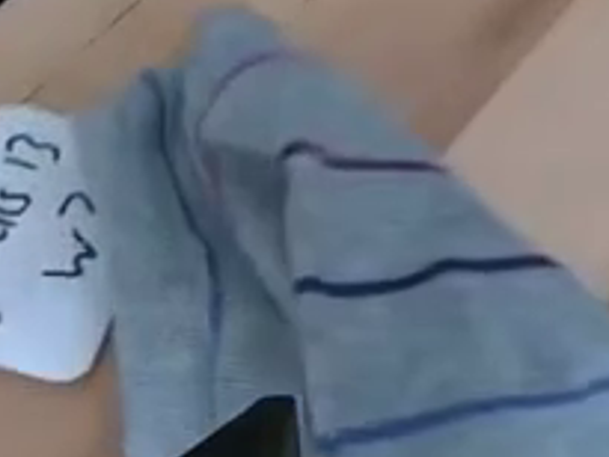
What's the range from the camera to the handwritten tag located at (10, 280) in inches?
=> 7.3 inches
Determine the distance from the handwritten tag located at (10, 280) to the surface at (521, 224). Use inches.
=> 3.8 inches
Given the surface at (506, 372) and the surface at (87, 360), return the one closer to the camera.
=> the surface at (506, 372)
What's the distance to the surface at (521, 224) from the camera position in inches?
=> 7.4 inches
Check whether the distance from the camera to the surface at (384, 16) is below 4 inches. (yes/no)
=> no
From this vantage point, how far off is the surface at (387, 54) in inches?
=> 8.2 inches
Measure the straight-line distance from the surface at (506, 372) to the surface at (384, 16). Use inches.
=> 3.7 inches
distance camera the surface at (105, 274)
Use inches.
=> 7.3 inches
